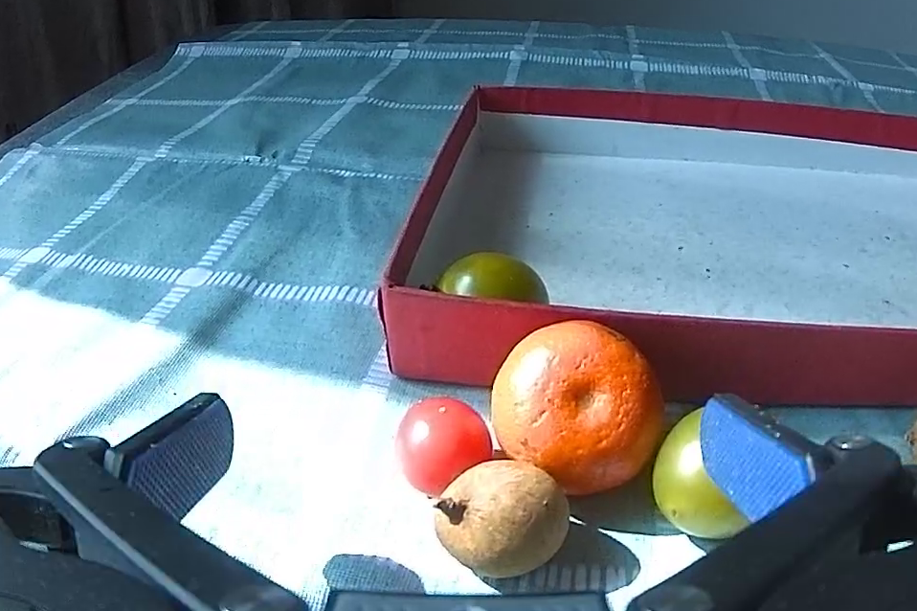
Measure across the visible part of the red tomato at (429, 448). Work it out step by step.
Real size ≈ 2.5 cm
Edge pixels: (400, 467), (480, 415)
Size in the image = sqrt((480 - 400)^2 + (467 - 415)^2) = 95 px
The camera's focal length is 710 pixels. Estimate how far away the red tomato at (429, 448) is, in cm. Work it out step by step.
Distance from the camera = focal length * real size / size in the image = 710 * 2.5 / 95 = 18.7 cm
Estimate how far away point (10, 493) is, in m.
0.082
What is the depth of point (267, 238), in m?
0.300
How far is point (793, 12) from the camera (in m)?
1.117
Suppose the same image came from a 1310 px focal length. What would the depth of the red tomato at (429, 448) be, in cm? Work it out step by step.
Distance from the camera = focal length * real size / size in the image = 1310 * 2.5 / 95 = 34.5 cm
